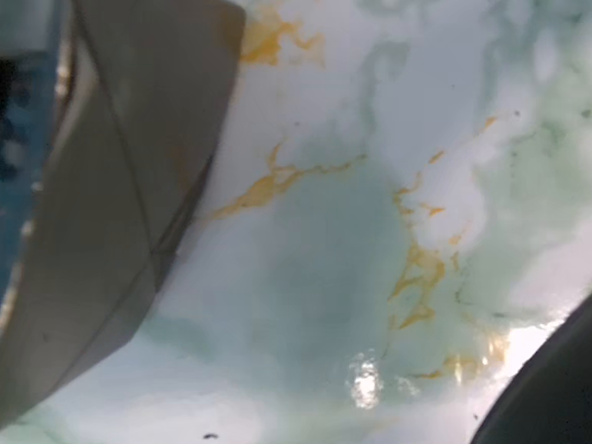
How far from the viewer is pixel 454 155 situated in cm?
9.7

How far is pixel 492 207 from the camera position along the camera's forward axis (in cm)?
9.7

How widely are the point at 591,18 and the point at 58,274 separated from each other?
93 mm

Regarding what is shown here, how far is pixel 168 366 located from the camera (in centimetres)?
12.5

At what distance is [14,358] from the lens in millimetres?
84

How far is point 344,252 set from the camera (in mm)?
108

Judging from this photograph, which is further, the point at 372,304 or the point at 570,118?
the point at 372,304

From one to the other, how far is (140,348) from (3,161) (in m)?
0.061

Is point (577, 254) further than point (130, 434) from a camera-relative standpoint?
No

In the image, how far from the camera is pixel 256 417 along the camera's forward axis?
124 millimetres

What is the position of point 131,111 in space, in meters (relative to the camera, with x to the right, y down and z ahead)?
(-0.021, -0.014, 0.080)

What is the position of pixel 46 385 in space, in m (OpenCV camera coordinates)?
(-0.038, 0.025, 0.097)

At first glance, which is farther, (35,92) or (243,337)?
(243,337)

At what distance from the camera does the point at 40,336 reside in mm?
86

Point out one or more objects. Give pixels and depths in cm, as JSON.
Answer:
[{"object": "buckle", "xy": [71, 210], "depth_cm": 7.8}]

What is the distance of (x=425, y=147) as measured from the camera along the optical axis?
9.8 cm

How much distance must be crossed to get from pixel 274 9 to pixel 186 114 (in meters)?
0.025

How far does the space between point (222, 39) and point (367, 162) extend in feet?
0.102
